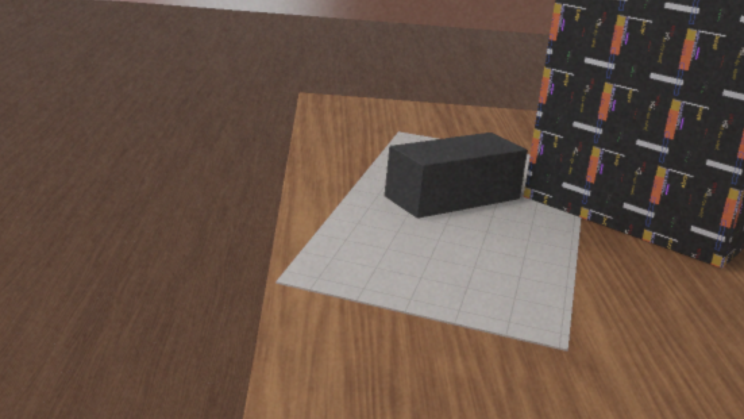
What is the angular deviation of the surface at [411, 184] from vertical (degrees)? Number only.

0

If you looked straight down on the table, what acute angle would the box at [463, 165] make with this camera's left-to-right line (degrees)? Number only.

33

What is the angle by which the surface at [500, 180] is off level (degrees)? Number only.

90

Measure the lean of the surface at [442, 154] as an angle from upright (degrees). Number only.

89

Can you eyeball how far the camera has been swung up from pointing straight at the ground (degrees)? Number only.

66

